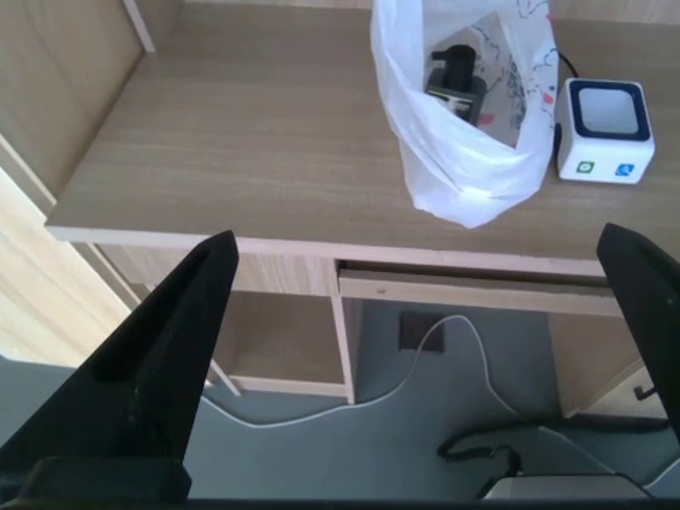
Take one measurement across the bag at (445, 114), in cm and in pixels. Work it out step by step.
Physical span ≈ 15.0 cm
Edges: (387, 114), (553, 114)
Apparent span = 553 - 387 = 166 px
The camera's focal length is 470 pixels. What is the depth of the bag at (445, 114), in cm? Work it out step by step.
Depth = focal length * physical span / apparent span = 470 * 15.0 / 166 = 42.5 cm
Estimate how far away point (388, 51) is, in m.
0.428
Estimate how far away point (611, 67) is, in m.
0.652
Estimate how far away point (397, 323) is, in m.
1.158
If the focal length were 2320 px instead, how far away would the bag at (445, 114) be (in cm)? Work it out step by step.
Depth = focal length * physical span / apparent span = 2320 * 15.0 / 166 = 209.6 cm
